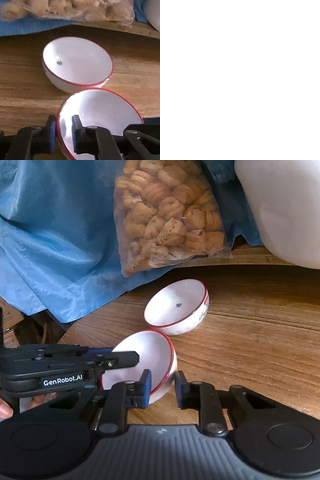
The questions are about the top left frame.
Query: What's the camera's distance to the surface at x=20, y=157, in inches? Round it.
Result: 3 in
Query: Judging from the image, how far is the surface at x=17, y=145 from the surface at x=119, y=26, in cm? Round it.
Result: 21 cm
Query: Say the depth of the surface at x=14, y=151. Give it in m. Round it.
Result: 0.07 m
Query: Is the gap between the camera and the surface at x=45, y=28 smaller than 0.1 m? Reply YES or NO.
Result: NO
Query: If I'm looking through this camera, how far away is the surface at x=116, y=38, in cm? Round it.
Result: 34 cm
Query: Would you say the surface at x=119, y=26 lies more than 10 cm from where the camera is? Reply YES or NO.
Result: YES
